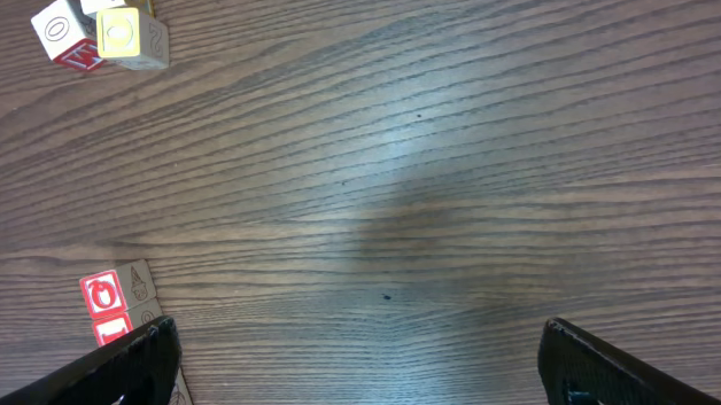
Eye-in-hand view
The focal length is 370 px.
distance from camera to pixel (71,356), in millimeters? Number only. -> 290
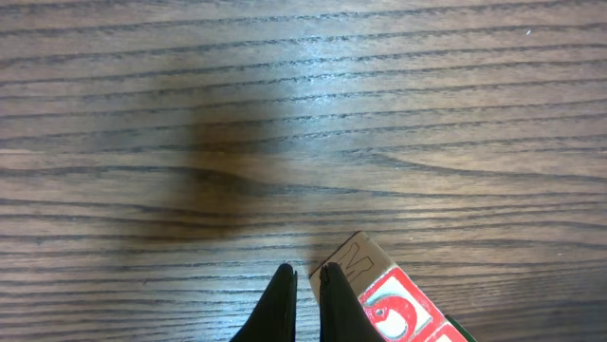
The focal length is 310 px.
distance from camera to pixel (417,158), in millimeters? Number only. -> 123
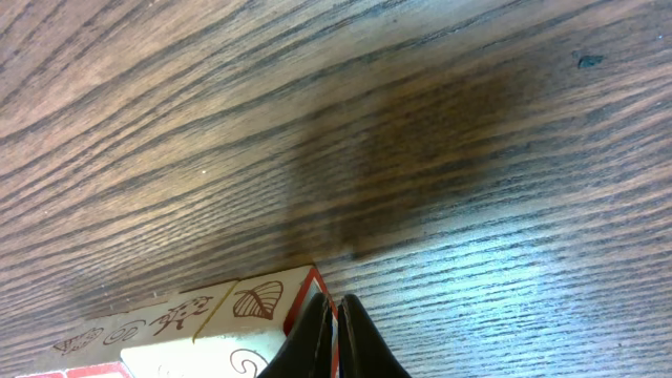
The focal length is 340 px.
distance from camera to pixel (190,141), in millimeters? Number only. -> 107
